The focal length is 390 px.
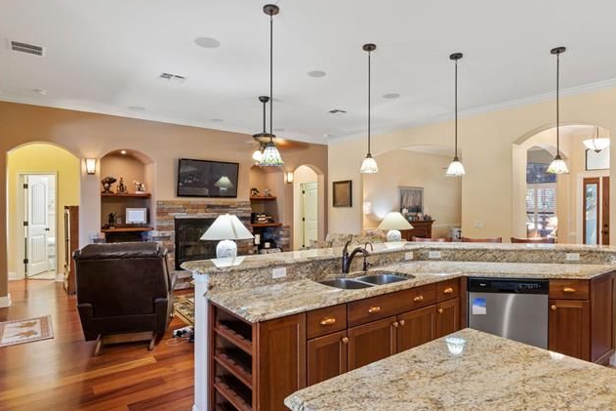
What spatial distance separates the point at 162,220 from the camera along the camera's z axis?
6686 mm

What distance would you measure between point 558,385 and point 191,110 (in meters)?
6.17

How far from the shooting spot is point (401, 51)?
391 centimetres

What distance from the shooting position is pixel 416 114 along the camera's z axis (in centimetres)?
649

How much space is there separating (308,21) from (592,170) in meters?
7.11

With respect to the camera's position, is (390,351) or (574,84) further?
(574,84)

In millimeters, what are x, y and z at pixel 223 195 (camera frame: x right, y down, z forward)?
(-1576, -184, 7361)

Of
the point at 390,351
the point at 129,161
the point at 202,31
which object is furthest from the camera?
the point at 129,161

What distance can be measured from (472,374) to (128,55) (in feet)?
13.8

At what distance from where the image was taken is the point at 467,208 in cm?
623

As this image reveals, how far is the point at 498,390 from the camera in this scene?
3.55 feet

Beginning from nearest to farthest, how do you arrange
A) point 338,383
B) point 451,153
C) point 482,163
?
point 338,383, point 482,163, point 451,153

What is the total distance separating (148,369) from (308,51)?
130 inches

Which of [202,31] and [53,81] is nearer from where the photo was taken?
[202,31]

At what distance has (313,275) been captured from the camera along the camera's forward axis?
2.98m

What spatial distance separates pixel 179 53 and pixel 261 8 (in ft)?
4.32

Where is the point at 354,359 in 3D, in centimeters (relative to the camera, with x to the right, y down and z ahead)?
(28, 92, 235)

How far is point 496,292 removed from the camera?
10.3ft

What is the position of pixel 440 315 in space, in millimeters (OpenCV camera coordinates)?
(1018, 842, 2985)

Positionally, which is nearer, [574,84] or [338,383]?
[338,383]

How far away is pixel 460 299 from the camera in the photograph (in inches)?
125

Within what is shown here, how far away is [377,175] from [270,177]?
2665 mm

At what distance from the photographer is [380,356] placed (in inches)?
98.4
